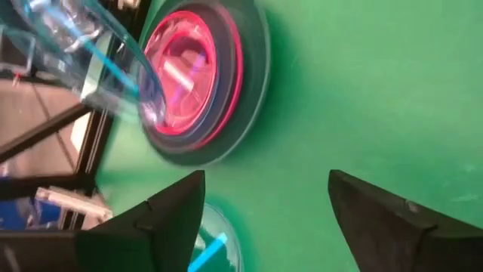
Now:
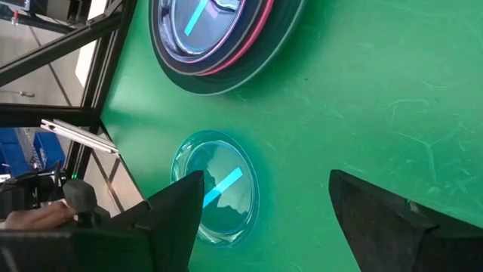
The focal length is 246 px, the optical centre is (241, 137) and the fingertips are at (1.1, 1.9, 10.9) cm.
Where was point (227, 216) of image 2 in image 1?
out of view
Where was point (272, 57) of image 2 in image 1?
[249, 128]
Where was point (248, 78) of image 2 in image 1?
[229, 150]
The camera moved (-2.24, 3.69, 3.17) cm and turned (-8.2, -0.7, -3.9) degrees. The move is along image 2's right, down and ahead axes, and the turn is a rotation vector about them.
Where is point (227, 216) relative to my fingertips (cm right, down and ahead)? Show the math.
Same point in image 1: out of view, so can't triangulate
Depth by eye ≈ 32.0 cm
Right of the camera = (x − centre x) × depth / focal length = (227 − 241) × 32.0 / 246 = -1.8 cm
Down from the camera = (y − centre y) × depth / focal length = (216 − 137) × 32.0 / 246 = 10.3 cm
Offset = (right, down, depth) − fingertips = (-1.8, 10.3, 32.0) − (1.1, 1.9, 10.9) = (-2.9, 8.4, 21.1) cm
Between the fingers? no
